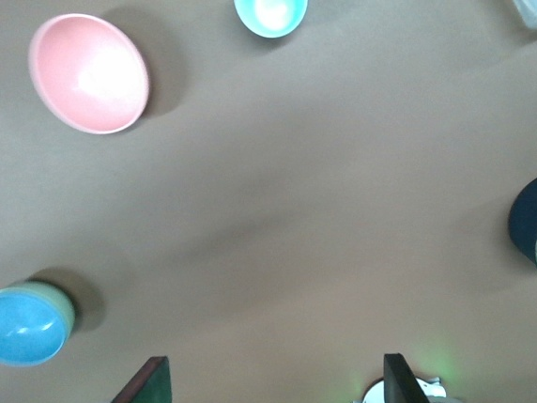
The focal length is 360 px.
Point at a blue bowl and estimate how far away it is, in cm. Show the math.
Location: (36, 310)
Opposite edges: (37, 282), (37, 364)
Size in the image = 364 - 282 = 82 px
Actual size ≈ 13.8 cm
Depth = focal length * actual size / size in the image = 360 * 13.8 / 82 = 60.6 cm
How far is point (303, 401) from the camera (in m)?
0.740
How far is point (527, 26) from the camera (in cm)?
46.2
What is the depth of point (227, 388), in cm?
72.5
